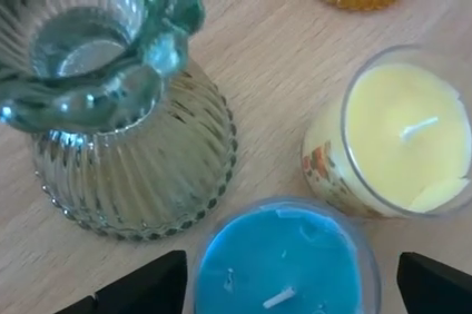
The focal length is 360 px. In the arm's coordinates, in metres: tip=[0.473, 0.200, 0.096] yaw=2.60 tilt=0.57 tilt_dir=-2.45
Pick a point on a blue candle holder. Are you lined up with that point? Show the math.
Blue candle holder: at (285, 296)
Going straight down, the gripper lands at: (295, 266)
Error right in the picture ≈ -0.006 m
Error up in the picture ≈ -0.008 m
Picture right, in the arm's axes = (cos(yaw), sin(yaw)) = (cos(2.60), sin(2.60)) = (-0.857, 0.516)
Picture up, in the arm's axes = (-sin(yaw), cos(yaw)) = (-0.516, -0.857)
Move = error right · picture right + error up · picture up = -0.006 · (-0.857, 0.516) + (-0.008) · (-0.516, -0.857) = (0.009, 0.004) m
Goal = tip + move = (0.473, 0.200) + (0.009, 0.004) = (0.482, 0.204) m
Length of the move = √(0.009² + 0.004²) = 0.010 m
Lined up (within 0.02 m)? 0.010 < 0.02, so yes
